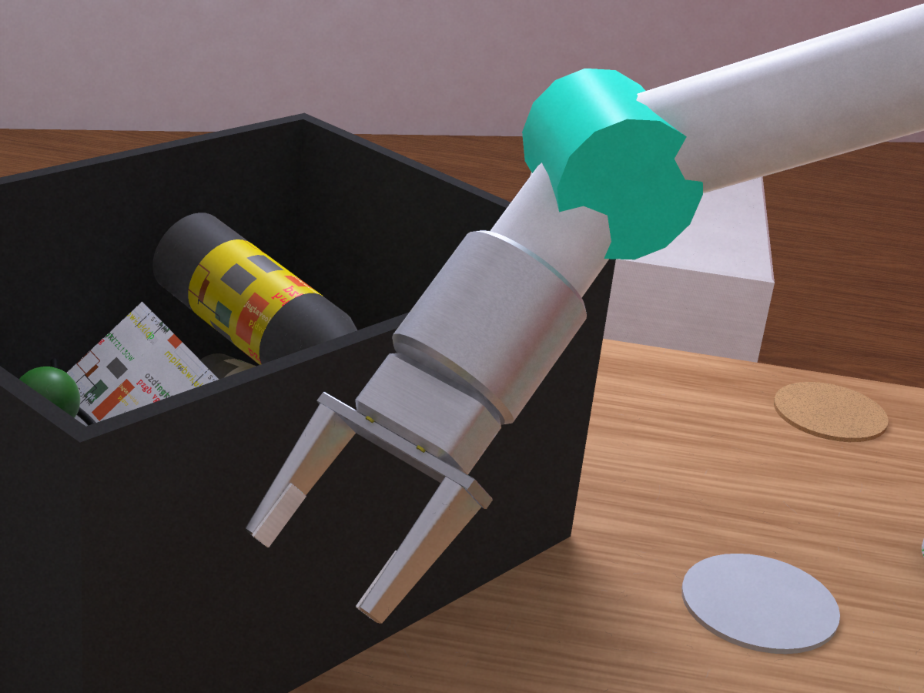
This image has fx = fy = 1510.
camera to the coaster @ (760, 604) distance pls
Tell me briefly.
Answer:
The coaster @ (760, 604) sits about 100.4 cm away.
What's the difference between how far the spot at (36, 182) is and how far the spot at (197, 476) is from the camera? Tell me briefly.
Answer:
That's about 21.4 cm.
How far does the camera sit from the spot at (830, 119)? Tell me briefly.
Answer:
It's roughly 68.4 cm from the lens.
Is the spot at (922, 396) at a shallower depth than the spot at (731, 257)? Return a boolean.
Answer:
true
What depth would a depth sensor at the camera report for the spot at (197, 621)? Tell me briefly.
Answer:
It's about 79.8 cm away.
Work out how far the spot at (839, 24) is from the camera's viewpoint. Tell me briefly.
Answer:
Somewhere near 425.2 cm.
